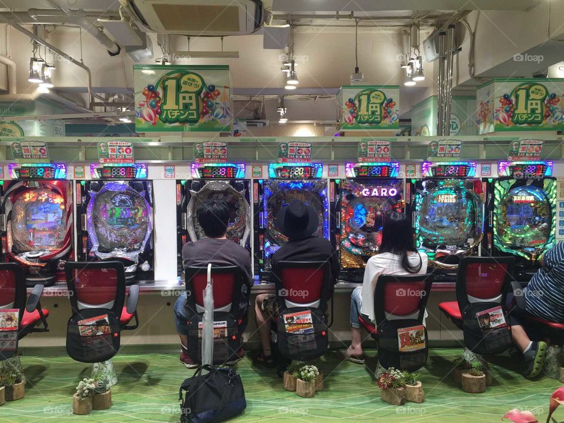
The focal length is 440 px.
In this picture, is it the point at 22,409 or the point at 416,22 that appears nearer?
the point at 22,409

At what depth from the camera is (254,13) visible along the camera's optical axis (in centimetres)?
292

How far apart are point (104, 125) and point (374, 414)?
12761 mm

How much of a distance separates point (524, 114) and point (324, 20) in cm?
490

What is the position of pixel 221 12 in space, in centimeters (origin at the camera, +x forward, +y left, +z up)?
(281, 39, 129)

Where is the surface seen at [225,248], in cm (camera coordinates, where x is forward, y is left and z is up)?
(312, 41, -26)

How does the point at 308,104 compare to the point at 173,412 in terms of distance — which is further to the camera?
the point at 308,104

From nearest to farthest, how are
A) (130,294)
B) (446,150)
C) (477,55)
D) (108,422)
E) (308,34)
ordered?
(108,422) < (130,294) < (446,150) < (477,55) < (308,34)

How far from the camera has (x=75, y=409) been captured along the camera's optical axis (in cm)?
281

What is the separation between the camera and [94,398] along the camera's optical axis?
2.87 meters

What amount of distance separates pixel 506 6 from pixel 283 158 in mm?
3692

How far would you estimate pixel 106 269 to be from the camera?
2990 millimetres

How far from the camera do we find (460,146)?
3904 mm

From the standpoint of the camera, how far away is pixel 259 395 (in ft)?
10.2

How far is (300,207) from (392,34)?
263 inches

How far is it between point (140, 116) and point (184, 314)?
1924 mm

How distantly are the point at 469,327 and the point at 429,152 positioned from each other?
1.61 metres

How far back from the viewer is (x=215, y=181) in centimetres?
372

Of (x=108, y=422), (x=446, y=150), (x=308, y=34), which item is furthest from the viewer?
(x=308, y=34)

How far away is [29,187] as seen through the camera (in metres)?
3.75

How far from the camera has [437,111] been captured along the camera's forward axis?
7.39 m

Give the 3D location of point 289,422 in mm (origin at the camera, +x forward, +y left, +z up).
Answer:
(2711, -46, -1315)
